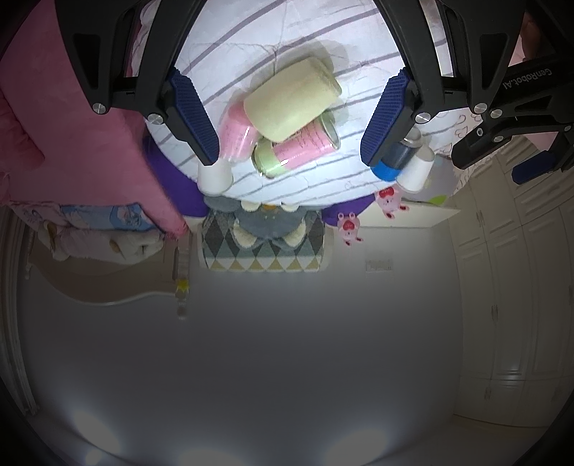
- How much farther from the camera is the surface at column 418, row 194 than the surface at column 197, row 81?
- 89.6 cm farther.
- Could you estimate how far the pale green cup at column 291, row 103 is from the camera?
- 22.3 cm or so.
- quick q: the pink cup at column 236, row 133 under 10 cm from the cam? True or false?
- false
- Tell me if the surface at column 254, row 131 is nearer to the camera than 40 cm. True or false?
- true
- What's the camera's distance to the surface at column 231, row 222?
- 106.3 cm or so.
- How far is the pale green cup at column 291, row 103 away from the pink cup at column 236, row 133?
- It's about 9.2 cm.
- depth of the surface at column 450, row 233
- About 174.0 cm from the camera.
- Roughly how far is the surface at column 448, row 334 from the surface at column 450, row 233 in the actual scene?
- Roughly 96.0 cm in a straight line.
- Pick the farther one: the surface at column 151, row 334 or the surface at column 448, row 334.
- The surface at column 448, row 334, it's more distant.
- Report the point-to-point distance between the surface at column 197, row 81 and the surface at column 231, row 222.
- 87.0 cm
